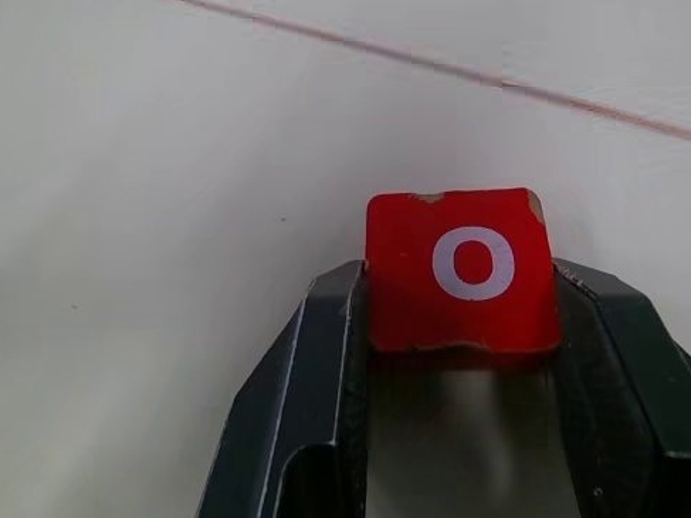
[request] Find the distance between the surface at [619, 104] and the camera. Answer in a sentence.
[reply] The camera is 0.129m from the surface at [619, 104].
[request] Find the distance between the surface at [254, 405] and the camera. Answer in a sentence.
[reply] The camera is 0.067m from the surface at [254, 405].
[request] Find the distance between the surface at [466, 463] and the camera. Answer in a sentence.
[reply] The camera is 0.092m from the surface at [466, 463].
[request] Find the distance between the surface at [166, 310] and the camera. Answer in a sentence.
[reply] The camera is 0.112m from the surface at [166, 310].
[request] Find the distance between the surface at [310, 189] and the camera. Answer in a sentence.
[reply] The camera is 0.125m from the surface at [310, 189].
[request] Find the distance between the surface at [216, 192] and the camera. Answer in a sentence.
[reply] The camera is 0.127m from the surface at [216, 192].
